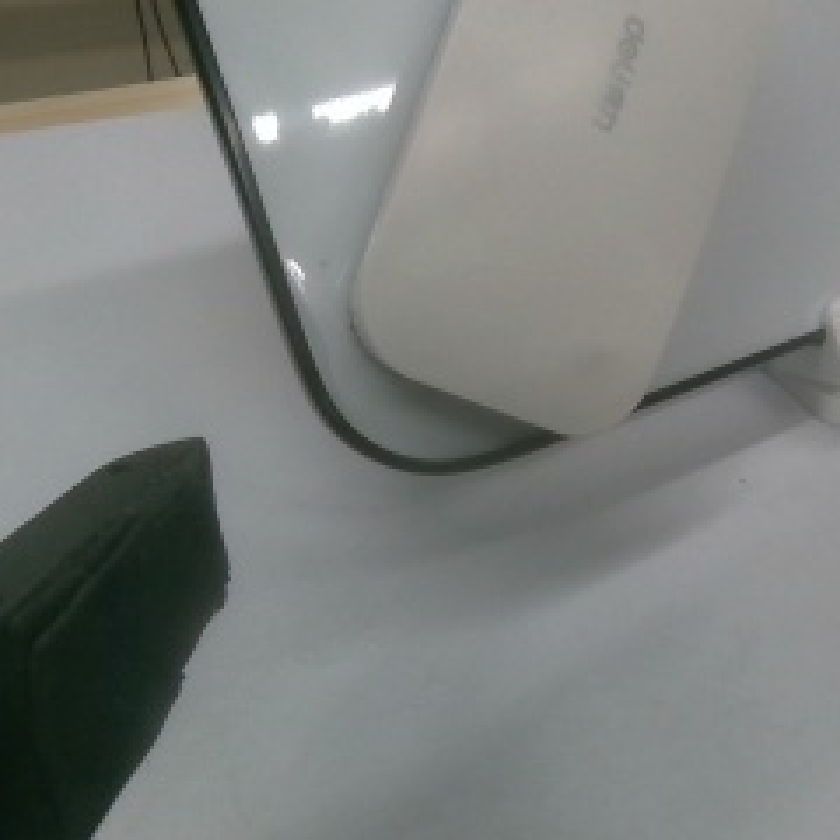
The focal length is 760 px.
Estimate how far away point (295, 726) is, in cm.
15.6
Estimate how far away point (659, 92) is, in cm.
14.8
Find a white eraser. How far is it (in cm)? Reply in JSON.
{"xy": [530, 260], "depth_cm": 14.5}
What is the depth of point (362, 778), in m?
0.149
